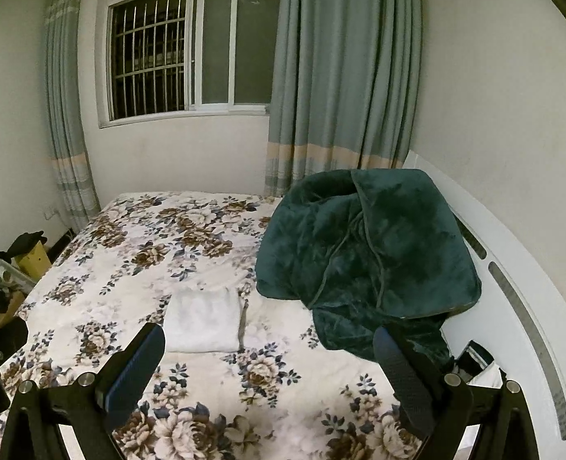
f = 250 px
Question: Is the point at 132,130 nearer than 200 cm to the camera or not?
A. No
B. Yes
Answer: B

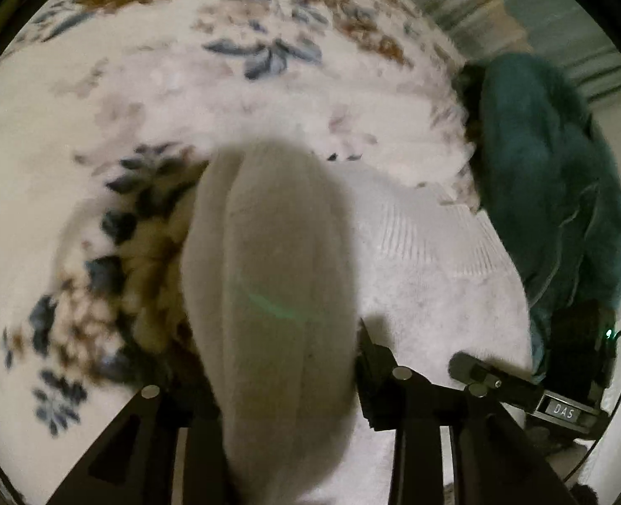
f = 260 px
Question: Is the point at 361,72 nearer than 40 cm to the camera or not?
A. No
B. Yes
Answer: B

